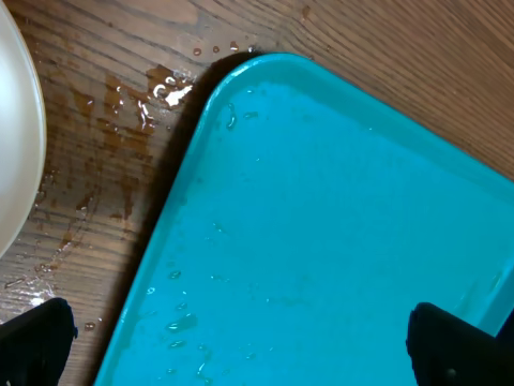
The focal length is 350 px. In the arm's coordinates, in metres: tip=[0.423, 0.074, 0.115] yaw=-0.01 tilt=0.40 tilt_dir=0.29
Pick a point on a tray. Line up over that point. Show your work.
Tray: pixel (335, 221)
Where the gripper would land: (158, 183)
Gap right in the image ≈ 0.129 m
Gap up in the image ≈ -0.043 m
Image right, in the arm's axes = (cos(yaw), sin(yaw)) = (cos(-0.01), sin(-0.01)) = (1.000, -0.010)
Image up, in the arm's axes = (-sin(yaw), cos(yaw)) = (0.010, 1.000)
Move = gap right × image right + gap up × image up = 0.129 × (1.000, -0.010) + (-0.043) × (0.010, 1.000) = (0.129, -0.044) m
New position = tip + move = (0.423, 0.074) + (0.129, -0.044) = (0.552, 0.030) m
Length of the move = √(0.129² + (-0.044)²) = 0.136 m
Lined up already (within 0.02 m)? 0.136 ≥ 0.02, so no
